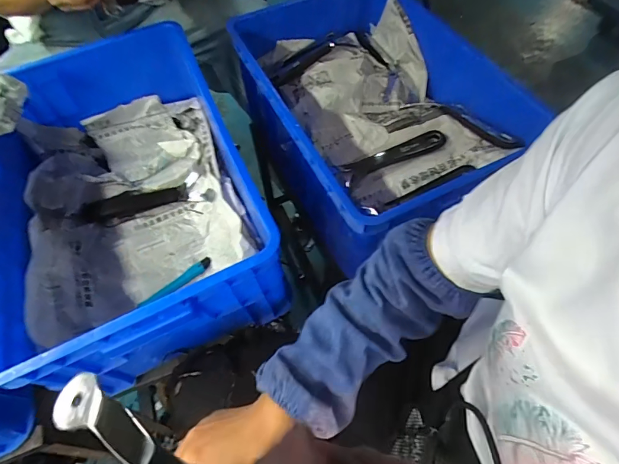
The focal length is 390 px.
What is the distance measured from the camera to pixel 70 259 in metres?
0.596

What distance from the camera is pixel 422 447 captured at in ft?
1.240

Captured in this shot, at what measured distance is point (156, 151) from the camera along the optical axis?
0.721 m

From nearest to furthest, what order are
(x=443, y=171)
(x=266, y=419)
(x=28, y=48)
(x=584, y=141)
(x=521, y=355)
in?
1. (x=584, y=141)
2. (x=521, y=355)
3. (x=266, y=419)
4. (x=443, y=171)
5. (x=28, y=48)

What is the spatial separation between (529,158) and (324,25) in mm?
766

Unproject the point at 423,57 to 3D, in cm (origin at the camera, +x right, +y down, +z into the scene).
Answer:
(21.4, -33.1, 73.0)

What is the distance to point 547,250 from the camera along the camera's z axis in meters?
0.251

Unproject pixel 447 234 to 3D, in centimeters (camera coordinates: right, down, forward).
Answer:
(12.1, 0.2, 34.7)

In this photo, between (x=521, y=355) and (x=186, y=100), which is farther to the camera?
(x=186, y=100)

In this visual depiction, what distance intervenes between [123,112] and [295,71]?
35.2 centimetres

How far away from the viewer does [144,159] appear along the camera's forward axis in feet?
2.337

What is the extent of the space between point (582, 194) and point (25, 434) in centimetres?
66.6

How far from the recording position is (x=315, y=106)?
2.241 feet

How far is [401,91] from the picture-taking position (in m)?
0.741

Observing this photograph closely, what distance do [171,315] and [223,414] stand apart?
0.383 ft

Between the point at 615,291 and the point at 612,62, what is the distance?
1.861 metres

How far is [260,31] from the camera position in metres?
0.760

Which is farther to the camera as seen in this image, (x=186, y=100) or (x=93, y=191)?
(x=186, y=100)

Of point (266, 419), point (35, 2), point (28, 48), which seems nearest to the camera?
point (266, 419)

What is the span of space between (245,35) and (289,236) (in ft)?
2.083

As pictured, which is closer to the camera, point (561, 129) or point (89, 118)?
point (561, 129)

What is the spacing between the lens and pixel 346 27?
0.931 m

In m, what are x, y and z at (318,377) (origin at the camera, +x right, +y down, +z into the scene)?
(0.008, 0.138, 0.373)
